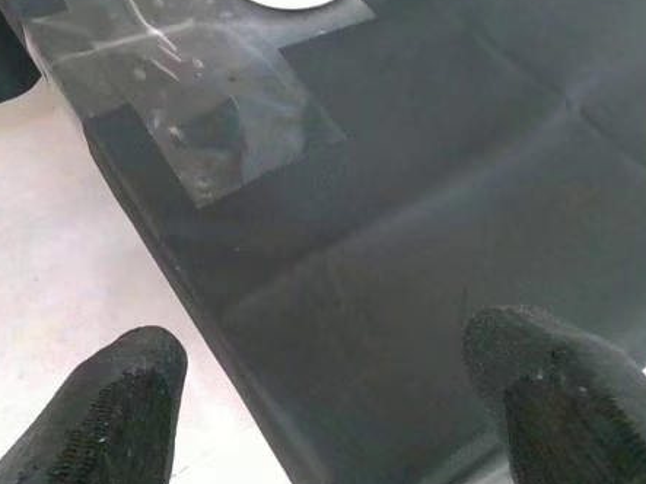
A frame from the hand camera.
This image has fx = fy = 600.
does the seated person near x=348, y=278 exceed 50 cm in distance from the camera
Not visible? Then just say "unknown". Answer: unknown
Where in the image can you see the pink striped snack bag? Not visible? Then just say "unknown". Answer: unknown
